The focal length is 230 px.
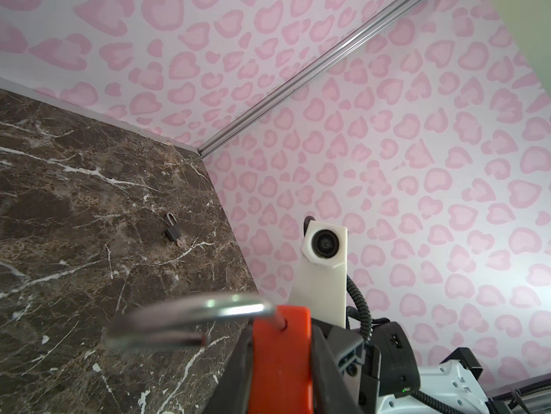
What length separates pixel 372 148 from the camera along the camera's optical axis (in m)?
0.71

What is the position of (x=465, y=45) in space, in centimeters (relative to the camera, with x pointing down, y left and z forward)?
(-41.5, -52.3, 62.7)

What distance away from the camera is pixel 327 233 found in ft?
0.63

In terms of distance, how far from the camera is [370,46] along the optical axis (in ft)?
2.29

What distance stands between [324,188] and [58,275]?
0.65 meters

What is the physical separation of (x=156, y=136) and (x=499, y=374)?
1.11 m

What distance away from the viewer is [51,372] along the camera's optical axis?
0.27 metres

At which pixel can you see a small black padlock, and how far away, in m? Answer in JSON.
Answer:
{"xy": [172, 232], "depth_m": 0.513}

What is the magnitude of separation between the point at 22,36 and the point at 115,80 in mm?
137

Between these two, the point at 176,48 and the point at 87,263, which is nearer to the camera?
the point at 87,263

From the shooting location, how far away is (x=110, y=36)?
0.40 m

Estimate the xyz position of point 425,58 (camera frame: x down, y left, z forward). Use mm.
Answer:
(-399, -432, 659)

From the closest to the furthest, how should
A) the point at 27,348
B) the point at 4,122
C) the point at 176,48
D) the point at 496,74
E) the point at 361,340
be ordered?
the point at 361,340
the point at 27,348
the point at 4,122
the point at 176,48
the point at 496,74

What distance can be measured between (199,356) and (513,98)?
95.8 cm

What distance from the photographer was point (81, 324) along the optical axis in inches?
12.18

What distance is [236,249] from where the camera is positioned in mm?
738

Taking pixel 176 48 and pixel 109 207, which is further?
pixel 176 48

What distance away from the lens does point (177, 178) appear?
0.64 m

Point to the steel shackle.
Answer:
[207,308]
